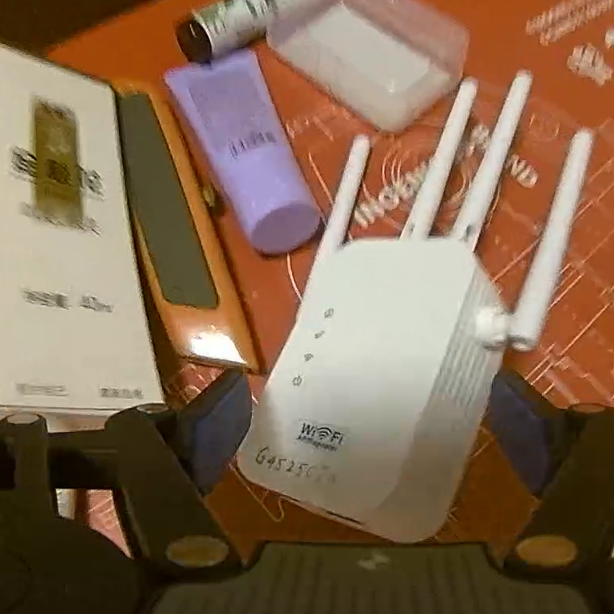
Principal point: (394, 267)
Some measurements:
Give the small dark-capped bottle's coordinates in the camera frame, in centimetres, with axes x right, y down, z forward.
-6.6, -10.4, 26.8
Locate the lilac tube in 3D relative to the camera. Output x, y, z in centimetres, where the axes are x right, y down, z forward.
-4.7, -3.2, 22.0
